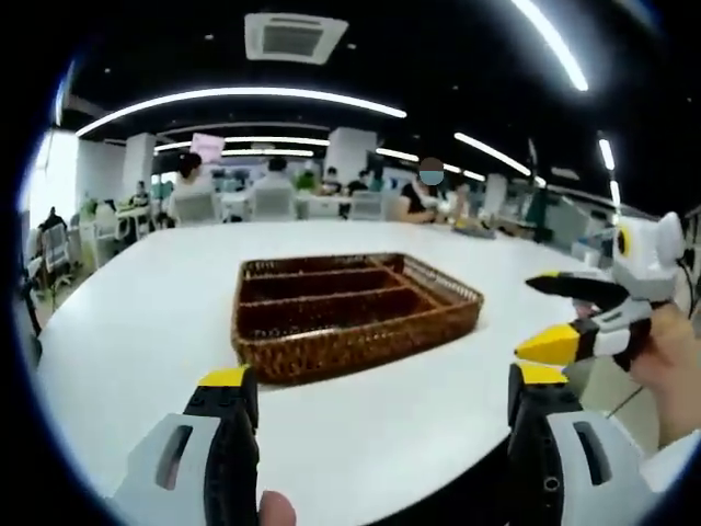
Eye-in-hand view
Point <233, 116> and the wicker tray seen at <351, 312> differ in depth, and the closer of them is the wicker tray seen at <351, 312>.
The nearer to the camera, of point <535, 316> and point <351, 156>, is point <535, 316>.
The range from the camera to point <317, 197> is 254 cm.
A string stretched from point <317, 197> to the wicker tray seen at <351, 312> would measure 247 cm.
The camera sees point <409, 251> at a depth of 75 cm.
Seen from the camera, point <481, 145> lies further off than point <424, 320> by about 310 cm.
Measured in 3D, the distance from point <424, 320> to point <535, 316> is 30 cm.
